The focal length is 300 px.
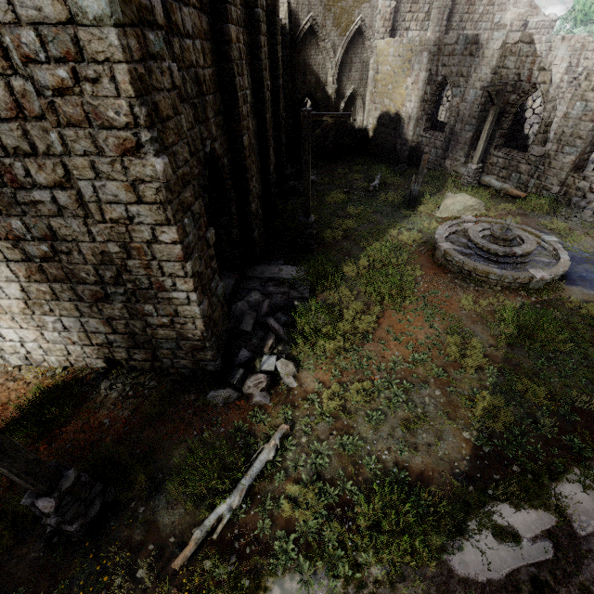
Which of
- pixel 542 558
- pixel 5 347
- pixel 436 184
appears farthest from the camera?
pixel 436 184

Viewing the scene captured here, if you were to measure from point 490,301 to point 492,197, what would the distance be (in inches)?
368

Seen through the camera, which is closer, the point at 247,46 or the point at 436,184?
the point at 247,46

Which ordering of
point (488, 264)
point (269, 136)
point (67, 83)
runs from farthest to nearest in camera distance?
1. point (269, 136)
2. point (488, 264)
3. point (67, 83)

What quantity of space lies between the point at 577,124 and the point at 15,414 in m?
22.0

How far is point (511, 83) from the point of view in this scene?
48.5ft

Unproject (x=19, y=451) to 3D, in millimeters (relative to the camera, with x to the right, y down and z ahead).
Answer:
(-3585, 2000, 3844)

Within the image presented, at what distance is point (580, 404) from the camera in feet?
20.6

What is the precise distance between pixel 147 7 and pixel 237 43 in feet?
15.2

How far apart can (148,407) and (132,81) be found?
238 inches

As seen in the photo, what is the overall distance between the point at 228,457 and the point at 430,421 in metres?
4.13

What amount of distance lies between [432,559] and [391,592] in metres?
0.80

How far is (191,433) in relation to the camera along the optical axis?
6.19 meters

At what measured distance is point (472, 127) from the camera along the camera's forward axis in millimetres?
16781

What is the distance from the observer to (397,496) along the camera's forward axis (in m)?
5.17

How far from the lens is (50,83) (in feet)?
11.7

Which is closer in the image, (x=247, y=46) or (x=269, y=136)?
(x=247, y=46)

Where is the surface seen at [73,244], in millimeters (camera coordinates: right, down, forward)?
(-4022, -945, 5352)

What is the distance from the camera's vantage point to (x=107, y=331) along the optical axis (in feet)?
22.3

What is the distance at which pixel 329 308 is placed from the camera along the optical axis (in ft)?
28.3

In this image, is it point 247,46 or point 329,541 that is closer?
point 329,541

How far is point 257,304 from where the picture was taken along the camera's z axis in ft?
28.7

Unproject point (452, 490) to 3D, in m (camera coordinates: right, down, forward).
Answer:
(2.70, 3.36, 5.15)
